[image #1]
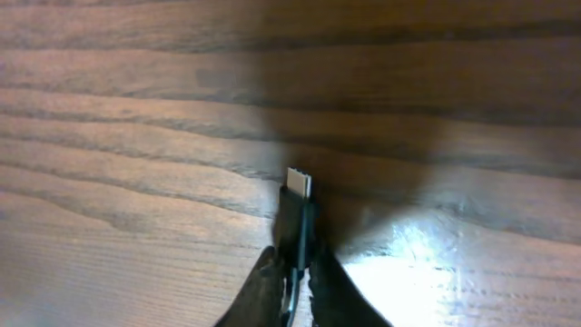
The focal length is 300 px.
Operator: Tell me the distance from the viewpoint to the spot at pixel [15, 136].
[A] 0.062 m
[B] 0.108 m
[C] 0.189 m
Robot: B
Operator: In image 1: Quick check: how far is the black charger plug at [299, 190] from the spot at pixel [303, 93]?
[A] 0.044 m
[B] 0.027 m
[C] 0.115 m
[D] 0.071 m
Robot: B
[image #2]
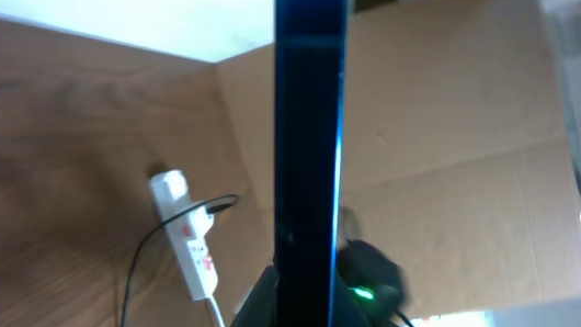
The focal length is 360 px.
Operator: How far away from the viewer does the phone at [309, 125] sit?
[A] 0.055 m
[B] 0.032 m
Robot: A
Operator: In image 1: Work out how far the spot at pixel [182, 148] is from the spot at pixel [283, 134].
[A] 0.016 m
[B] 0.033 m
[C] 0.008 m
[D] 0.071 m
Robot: B
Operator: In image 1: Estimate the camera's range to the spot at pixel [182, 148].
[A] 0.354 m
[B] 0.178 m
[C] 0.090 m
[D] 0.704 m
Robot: C
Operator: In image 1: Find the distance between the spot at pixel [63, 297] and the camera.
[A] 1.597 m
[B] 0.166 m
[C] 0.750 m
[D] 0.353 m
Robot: B
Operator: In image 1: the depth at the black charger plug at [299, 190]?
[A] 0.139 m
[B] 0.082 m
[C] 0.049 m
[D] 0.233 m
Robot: B
